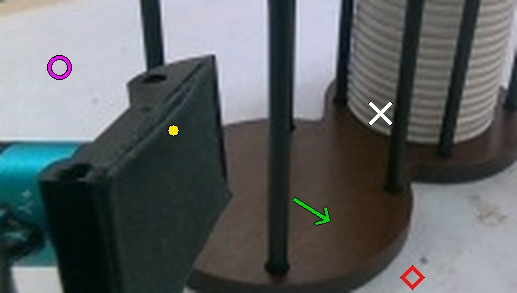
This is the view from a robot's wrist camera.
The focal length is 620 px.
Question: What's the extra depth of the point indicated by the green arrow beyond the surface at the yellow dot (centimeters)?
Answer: About 15.6 centimeters further away.

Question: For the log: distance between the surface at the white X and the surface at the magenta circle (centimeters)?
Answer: The distance is about 19.0 centimeters.

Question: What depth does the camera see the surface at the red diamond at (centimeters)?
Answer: Estimated at 23.0 centimeters.

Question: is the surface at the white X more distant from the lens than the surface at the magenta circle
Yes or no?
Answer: no

